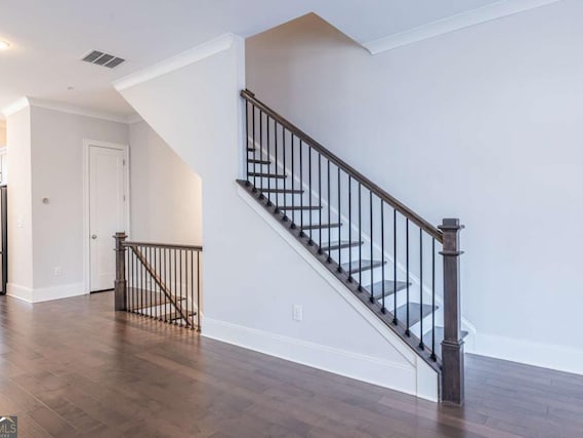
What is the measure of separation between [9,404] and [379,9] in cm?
371

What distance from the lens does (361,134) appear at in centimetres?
396

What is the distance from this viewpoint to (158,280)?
5148mm

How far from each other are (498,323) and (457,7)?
8.19 feet

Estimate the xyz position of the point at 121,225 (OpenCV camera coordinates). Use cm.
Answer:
(-269, 10, 637)

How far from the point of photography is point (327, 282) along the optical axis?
307cm

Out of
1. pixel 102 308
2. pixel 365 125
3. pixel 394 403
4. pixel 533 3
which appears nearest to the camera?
pixel 394 403

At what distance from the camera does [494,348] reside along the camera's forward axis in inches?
131

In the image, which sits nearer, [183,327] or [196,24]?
[196,24]

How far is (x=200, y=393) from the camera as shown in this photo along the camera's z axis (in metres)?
2.65

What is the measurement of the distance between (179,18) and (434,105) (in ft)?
7.35

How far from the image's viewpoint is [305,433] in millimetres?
2177

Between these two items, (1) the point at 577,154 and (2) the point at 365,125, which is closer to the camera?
(1) the point at 577,154

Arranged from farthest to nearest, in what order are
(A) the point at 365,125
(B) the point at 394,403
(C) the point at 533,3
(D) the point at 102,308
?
(D) the point at 102,308
(A) the point at 365,125
(C) the point at 533,3
(B) the point at 394,403

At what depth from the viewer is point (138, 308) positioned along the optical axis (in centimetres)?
497

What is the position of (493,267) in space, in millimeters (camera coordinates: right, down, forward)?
(1625, 388, 3332)

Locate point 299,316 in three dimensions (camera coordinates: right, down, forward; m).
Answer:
(0.06, 0.78, 3.25)

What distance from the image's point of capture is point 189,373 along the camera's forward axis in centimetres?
296

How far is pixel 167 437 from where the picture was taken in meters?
2.11

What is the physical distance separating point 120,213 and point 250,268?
3.67 m

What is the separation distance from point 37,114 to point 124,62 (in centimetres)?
214

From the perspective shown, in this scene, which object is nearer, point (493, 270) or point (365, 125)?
point (493, 270)

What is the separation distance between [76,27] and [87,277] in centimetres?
378
